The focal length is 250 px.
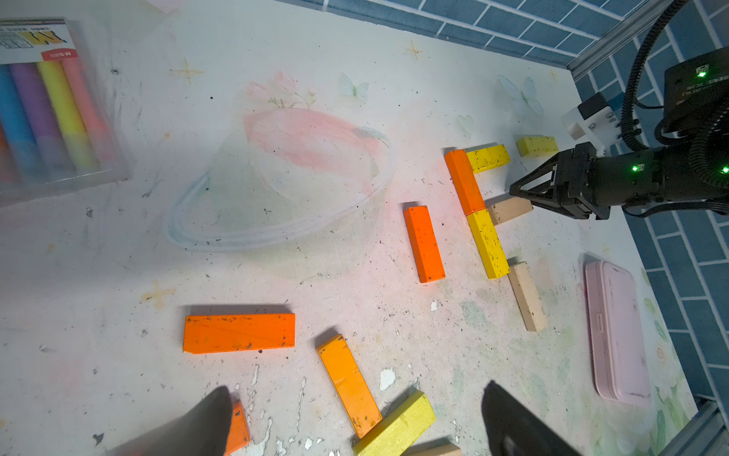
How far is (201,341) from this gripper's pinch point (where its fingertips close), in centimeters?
17.6

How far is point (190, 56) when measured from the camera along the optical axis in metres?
0.271

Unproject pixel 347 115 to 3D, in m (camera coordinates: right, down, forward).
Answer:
(-0.012, -0.152, 0.328)

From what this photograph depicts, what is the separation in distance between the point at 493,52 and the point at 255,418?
25.59 inches

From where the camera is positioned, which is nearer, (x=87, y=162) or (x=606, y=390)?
(x=87, y=162)

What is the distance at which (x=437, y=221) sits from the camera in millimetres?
345

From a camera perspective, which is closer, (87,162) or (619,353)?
(87,162)

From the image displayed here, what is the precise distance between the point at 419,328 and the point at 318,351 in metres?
0.123

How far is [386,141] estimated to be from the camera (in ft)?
1.121

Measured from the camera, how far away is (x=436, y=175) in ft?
1.189

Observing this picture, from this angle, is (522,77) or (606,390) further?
(522,77)

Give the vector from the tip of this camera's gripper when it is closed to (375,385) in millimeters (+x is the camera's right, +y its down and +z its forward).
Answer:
(19, 90, 173)

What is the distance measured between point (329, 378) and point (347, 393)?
0.86 inches

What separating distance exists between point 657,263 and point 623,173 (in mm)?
445

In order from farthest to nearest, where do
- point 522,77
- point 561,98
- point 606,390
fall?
point 561,98, point 522,77, point 606,390

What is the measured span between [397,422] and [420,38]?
0.506 m

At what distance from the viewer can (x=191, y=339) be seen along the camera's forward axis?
210 mm

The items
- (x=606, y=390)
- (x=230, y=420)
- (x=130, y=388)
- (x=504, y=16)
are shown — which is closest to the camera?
(x=230, y=420)

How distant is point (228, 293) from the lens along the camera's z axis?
23.8 centimetres

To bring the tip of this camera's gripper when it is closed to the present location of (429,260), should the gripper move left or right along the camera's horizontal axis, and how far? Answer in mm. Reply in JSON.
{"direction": "right", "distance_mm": 88}

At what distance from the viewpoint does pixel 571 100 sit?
22.20 inches

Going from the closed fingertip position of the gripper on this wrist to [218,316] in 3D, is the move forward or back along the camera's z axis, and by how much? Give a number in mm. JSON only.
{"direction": "forward", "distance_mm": 125}

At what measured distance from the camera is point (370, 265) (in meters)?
0.295

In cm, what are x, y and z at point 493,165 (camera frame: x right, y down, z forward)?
(21.0, -11.0, 39.1)

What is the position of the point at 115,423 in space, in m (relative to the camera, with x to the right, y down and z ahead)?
(-0.182, 0.127, 0.192)

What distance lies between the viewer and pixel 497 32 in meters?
0.480

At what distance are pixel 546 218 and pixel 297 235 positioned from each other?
42.1 centimetres
